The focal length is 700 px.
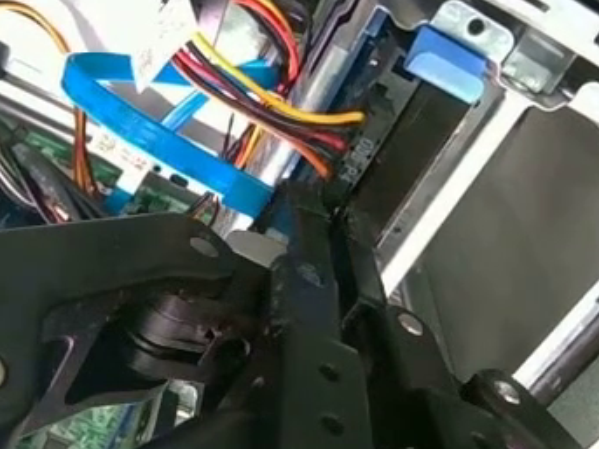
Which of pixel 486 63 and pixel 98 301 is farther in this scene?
pixel 486 63

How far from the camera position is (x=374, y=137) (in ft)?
0.53

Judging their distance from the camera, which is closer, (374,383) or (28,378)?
(28,378)

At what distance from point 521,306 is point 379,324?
0.353ft

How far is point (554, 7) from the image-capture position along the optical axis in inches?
5.27

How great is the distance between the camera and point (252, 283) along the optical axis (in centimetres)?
11.8

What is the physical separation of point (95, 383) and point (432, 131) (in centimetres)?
9.7

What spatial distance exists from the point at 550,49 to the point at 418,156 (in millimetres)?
36

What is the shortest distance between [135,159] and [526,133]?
0.16 metres

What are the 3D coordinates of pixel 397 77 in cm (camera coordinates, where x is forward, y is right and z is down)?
(15.7, 2.2, -3.2)

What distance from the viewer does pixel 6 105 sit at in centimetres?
31.1

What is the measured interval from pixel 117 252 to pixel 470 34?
0.09m

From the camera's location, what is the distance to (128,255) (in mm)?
99

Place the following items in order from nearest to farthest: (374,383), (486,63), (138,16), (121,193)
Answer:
(374,383), (486,63), (121,193), (138,16)

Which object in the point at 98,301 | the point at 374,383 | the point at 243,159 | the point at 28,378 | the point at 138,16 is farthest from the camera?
the point at 138,16

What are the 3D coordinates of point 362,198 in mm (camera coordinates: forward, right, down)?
(170, 15, -6)

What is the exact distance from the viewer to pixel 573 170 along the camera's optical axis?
0.752ft

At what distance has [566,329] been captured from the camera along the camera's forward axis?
6.63 inches

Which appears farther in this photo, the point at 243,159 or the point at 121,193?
the point at 121,193

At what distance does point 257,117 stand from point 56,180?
128mm

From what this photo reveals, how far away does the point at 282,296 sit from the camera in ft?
0.36

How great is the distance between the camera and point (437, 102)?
0.521 ft

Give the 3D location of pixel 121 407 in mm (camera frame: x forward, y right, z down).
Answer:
(383, -101, 104)
